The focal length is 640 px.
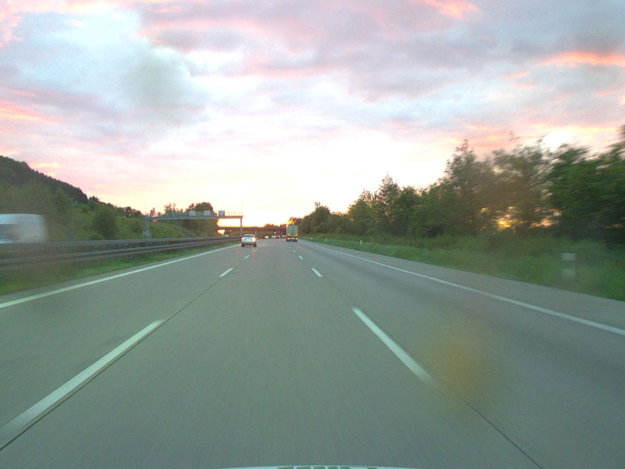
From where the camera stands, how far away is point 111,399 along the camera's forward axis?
585 centimetres

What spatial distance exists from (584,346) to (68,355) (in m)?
6.99

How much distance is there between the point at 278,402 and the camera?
19.1 feet

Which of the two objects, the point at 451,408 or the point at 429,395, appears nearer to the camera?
the point at 451,408

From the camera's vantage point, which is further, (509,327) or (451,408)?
(509,327)

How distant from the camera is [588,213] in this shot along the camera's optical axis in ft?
110

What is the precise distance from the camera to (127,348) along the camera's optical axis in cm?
849

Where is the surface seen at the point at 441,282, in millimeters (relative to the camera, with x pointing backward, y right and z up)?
(-20965, 4221, -1491)

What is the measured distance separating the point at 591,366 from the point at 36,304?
36.5ft

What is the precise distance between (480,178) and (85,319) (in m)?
45.7

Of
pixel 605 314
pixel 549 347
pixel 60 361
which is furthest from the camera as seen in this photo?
pixel 605 314

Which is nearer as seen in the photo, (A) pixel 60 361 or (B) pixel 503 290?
(A) pixel 60 361

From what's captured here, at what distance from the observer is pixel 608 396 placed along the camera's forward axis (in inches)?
245

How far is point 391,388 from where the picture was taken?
6.56 m

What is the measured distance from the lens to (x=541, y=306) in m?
14.1

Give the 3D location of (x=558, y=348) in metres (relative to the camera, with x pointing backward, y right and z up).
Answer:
(-8.92, 3.40, -1.51)

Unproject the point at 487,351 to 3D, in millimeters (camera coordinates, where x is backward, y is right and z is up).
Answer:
(-8611, 2342, -1495)

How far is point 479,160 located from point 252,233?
31.7 m

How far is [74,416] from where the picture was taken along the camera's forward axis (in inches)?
214

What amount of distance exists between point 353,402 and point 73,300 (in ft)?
33.6

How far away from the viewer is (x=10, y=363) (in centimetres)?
744

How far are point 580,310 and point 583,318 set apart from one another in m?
1.43

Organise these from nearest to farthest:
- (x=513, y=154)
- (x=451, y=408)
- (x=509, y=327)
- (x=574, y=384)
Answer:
(x=451, y=408) < (x=574, y=384) < (x=509, y=327) < (x=513, y=154)
